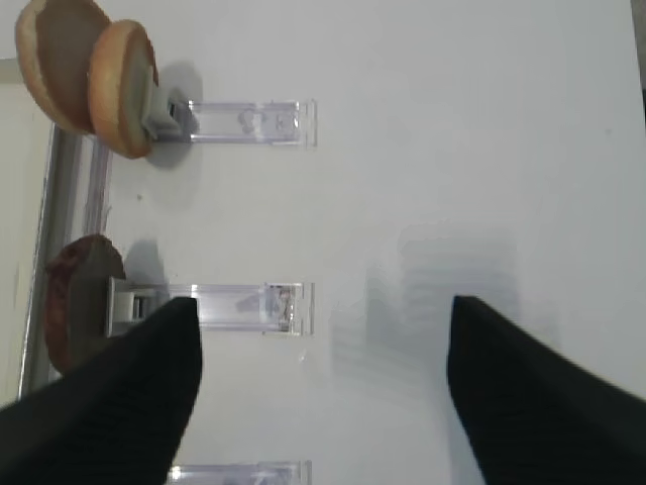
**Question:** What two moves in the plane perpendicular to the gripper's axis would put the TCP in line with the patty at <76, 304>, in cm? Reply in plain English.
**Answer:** The gripper should go 14.6 cm to the left and 8.2 cm down.

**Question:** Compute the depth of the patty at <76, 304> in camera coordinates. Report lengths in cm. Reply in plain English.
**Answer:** Its depth is about 29.3 cm.

